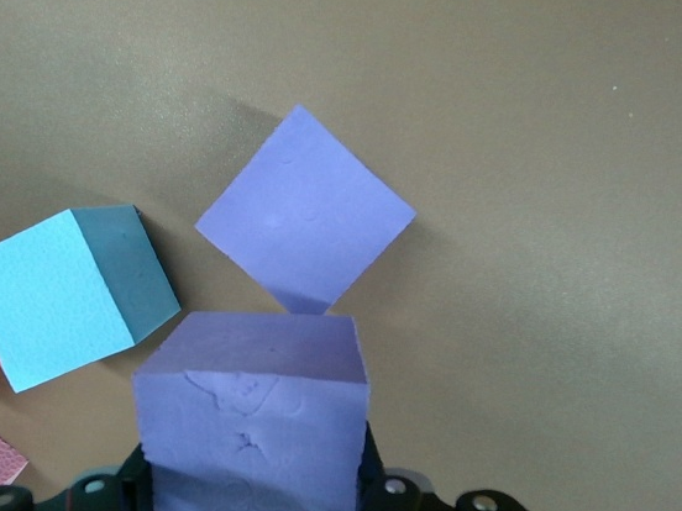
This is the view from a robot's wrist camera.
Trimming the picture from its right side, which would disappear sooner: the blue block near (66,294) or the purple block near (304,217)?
the purple block
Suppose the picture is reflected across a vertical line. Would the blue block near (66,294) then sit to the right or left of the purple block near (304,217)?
right
